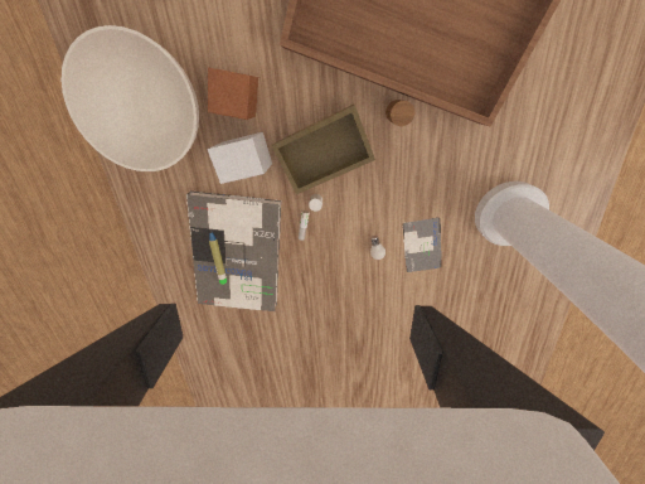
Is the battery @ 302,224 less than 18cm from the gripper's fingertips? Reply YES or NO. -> NO
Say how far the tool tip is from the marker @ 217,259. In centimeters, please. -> approximately 35.5cm
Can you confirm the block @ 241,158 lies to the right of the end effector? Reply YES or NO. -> NO
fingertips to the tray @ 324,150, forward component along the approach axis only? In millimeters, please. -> approximately 311mm
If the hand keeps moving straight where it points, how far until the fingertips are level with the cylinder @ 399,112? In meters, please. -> approximately 0.271m
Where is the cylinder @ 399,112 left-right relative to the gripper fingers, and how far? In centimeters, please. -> right: 9.9cm
